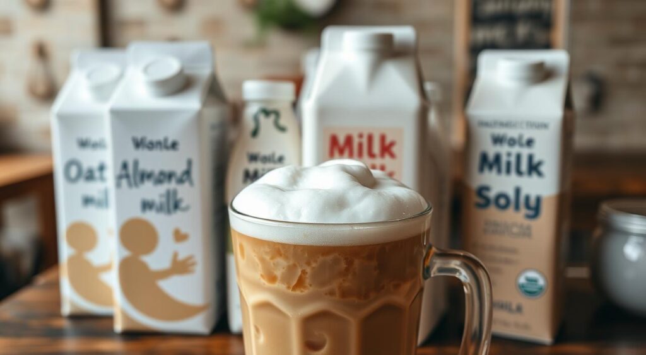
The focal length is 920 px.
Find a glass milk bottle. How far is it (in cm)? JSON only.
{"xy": [260, 156], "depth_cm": 69.1}
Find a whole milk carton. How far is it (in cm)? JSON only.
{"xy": [376, 118], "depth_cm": 66.6}
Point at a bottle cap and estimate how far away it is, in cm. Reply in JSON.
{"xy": [268, 90], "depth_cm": 69.3}
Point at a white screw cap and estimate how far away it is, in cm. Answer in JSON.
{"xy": [368, 41], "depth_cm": 67.2}
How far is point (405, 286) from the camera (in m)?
0.549
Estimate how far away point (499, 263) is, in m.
0.710
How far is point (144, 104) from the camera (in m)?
0.690
